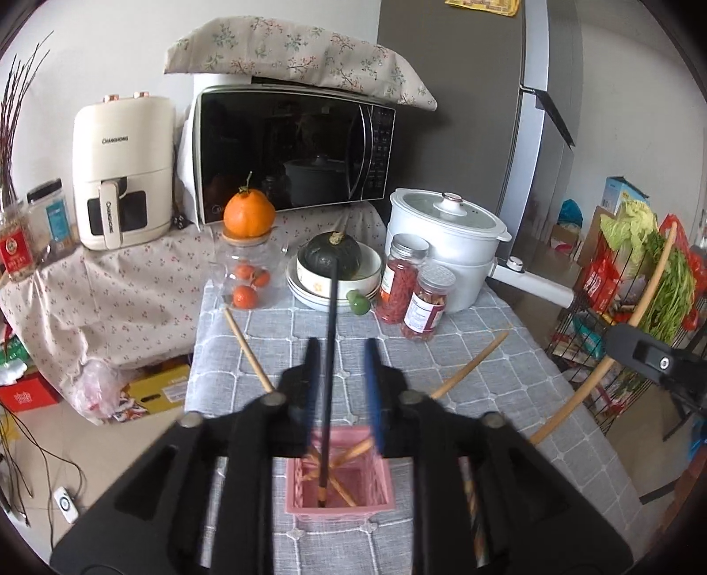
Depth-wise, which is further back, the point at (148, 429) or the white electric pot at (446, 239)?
the point at (148, 429)
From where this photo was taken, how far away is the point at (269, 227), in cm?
40.3 cm
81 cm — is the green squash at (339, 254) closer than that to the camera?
yes
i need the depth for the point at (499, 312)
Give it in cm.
50.5 cm
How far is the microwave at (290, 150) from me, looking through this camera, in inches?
18.7 in
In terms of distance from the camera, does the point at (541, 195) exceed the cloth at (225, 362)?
yes
